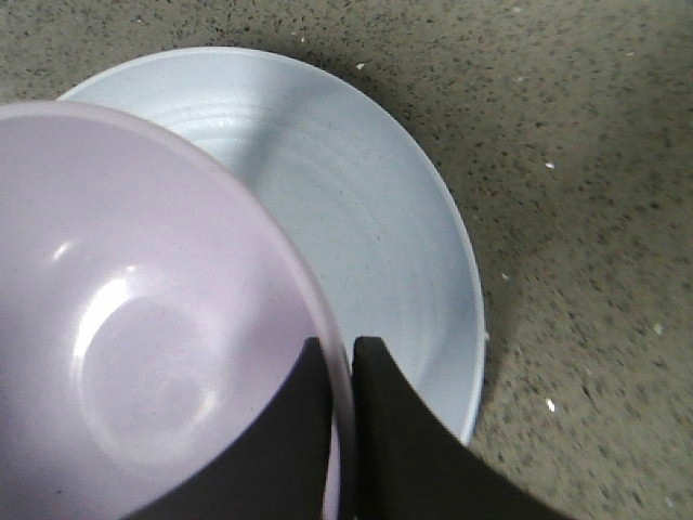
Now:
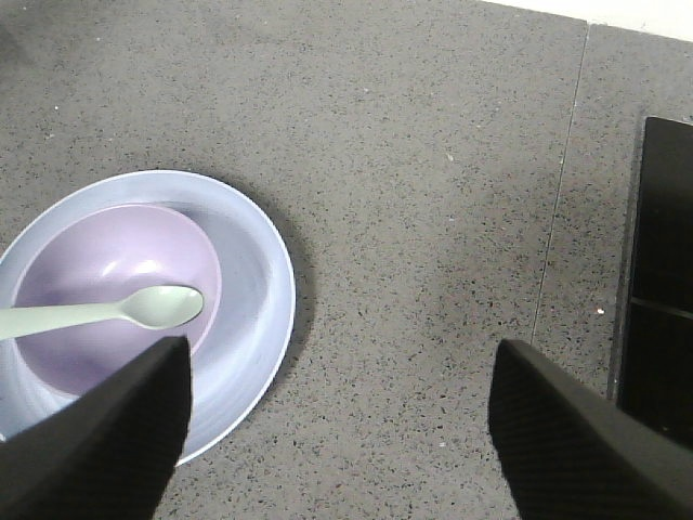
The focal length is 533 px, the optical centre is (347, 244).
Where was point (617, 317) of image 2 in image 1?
out of view
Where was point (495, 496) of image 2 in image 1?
out of view
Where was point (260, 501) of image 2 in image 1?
out of view
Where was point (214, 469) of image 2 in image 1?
out of view
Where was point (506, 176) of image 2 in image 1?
out of view
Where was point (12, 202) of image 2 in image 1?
[11, 58]
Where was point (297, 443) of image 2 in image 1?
out of view
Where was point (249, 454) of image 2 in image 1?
out of view
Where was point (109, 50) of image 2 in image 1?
out of view
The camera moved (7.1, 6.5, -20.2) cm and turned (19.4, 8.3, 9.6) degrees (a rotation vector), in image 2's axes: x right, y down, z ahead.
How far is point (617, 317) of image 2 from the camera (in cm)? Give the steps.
Same point in image 1: out of view, so can't triangulate
Estimated depth ≈ 39.4 cm
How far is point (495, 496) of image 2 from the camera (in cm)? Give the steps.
Same point in image 1: out of view, so can't triangulate
Estimated depth ≈ 34.2 cm
